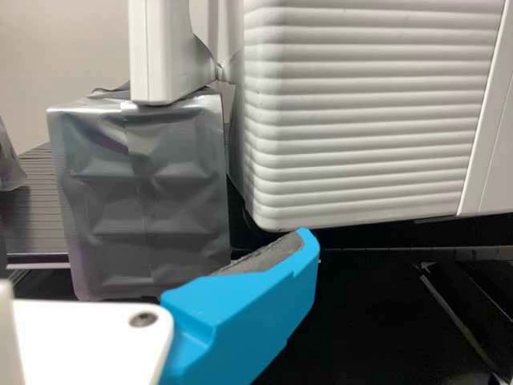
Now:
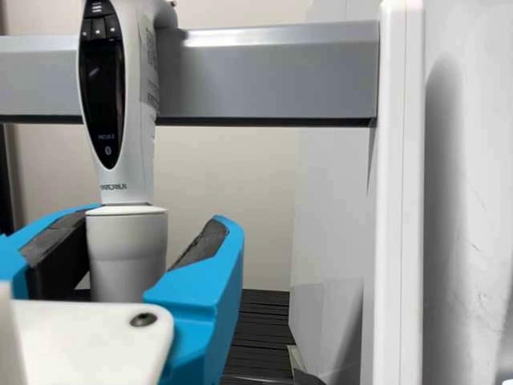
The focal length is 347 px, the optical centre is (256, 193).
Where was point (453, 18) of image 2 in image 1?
out of view
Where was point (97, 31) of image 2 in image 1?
out of view
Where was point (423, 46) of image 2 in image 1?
out of view
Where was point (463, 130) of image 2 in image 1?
out of view
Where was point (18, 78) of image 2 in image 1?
out of view
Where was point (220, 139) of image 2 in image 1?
out of view
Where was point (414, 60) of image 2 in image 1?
out of view
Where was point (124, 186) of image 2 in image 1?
out of view
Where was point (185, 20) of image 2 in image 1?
out of view
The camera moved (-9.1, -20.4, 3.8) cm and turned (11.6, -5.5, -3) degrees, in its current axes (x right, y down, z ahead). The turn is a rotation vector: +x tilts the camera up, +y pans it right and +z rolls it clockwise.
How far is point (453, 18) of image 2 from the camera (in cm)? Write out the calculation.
In image 1: out of view, so can't triangulate
Estimated depth: about 18.1 cm
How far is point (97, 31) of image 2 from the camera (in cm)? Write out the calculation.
In image 1: out of view, so can't triangulate
Estimated depth: about 13.5 cm
